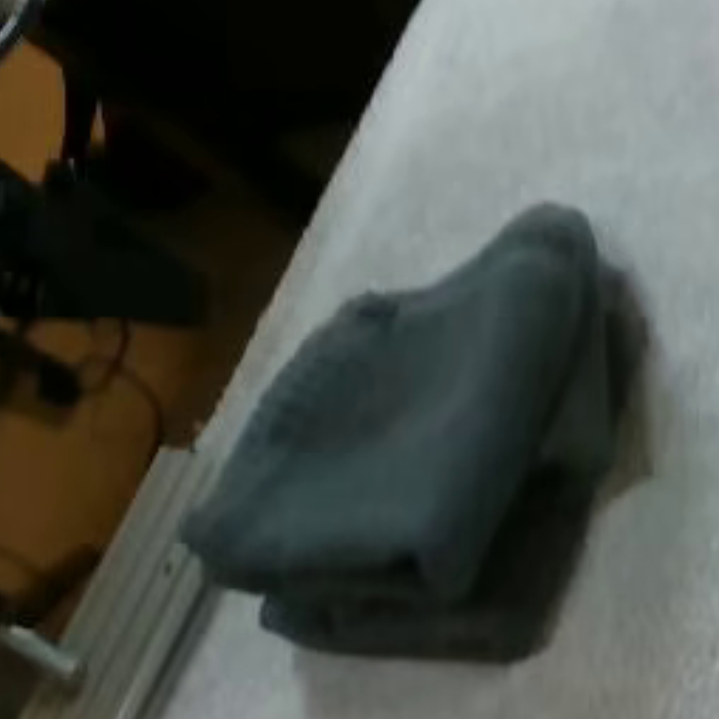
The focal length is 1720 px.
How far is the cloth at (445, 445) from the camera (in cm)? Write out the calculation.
Physical size ≈ 20.2 cm
Edges: (322, 650), (583, 219)
Apparent size = √((583 - 322)² + (650 - 219)²) = 504 px
Depth = focal length · physical size / apparent size = 1720 · 20.2 / 504 = 68.9 cm
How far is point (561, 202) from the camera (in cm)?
76.2
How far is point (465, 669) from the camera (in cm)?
66.4
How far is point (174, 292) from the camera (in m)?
0.601
